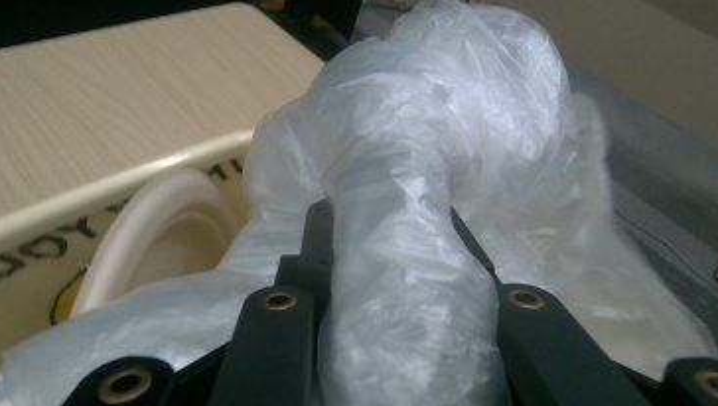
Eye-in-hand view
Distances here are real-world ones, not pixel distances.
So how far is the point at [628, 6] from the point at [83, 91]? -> Around 1390 millimetres.
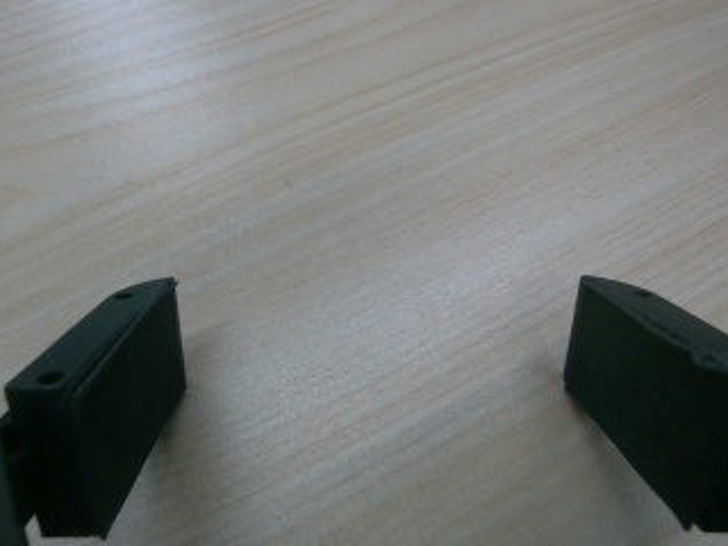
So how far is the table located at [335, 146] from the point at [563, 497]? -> Around 101 millimetres.
